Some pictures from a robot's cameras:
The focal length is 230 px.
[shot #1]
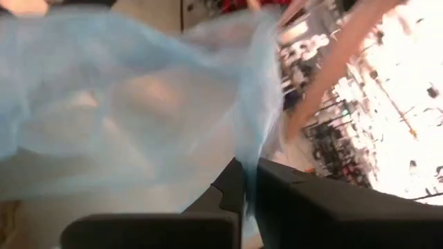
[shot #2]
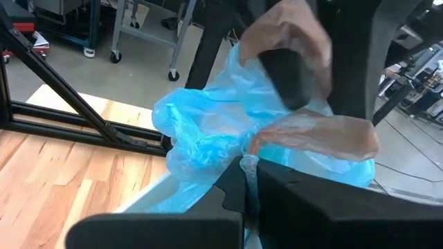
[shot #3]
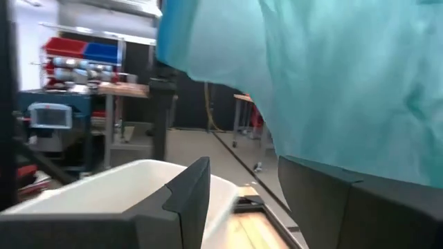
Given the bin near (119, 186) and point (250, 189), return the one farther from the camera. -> point (250, 189)
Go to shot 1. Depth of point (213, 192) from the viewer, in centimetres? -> approximately 7.0 cm
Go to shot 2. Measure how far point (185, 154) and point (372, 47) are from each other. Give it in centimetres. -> approximately 10.7 cm
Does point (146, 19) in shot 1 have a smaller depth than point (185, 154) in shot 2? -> no
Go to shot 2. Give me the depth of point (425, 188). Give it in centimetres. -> approximately 288.3 cm
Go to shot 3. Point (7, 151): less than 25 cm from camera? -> no
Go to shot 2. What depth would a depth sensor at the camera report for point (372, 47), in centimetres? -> approximately 10.2 cm
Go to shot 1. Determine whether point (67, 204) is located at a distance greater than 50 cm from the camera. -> no
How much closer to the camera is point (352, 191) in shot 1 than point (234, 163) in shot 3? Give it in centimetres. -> 326.1 cm
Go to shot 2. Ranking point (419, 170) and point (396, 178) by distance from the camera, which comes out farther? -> point (419, 170)
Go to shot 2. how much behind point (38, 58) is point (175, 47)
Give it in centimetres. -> approximately 184.8 cm
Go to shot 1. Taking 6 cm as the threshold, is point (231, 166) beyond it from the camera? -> yes
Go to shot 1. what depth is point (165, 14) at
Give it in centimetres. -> approximately 267.0 cm
